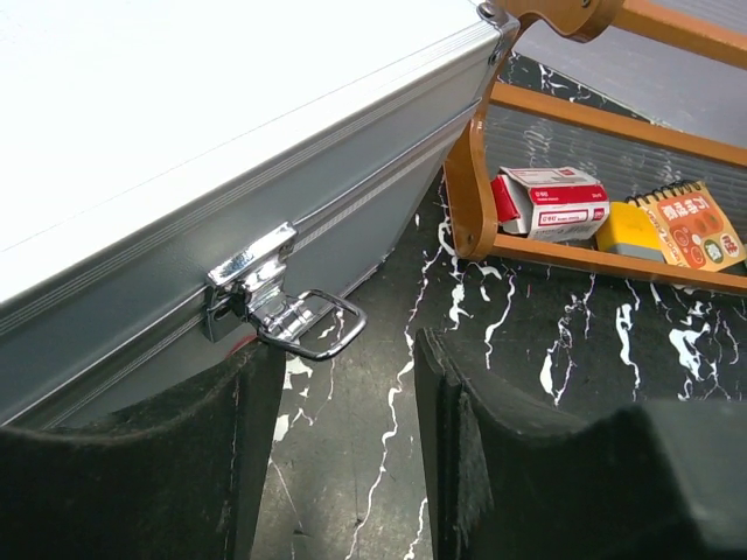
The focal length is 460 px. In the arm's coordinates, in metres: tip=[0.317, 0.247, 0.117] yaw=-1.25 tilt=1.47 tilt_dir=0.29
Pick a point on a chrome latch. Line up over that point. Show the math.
Chrome latch: pixel (286, 306)
Spot straight below the gripper: (303, 423)
Gap right in the image ≈ -0.022 m
Gap up in the image ≈ 0.000 m
Image right, in the arm's axes = (cos(yaw), sin(yaw)) = (cos(-1.25), sin(-1.25)) = (0.315, -0.949)
Image up, in the arm's axes = (-sin(yaw), cos(yaw)) = (0.949, 0.315)
Move = gap right × image right + gap up × image up = -0.022 × (0.315, -0.949) + 0.000 × (0.949, 0.315) = (-0.007, 0.021) m
New position = tip + move = (0.317, 0.247) + (-0.007, 0.021) = (0.310, 0.268) m
Distance to move = √((-0.007)² + 0.021²) = 0.022 m
Lined up to begin with (within 0.02 m)? 0.022 ≥ 0.02, so no
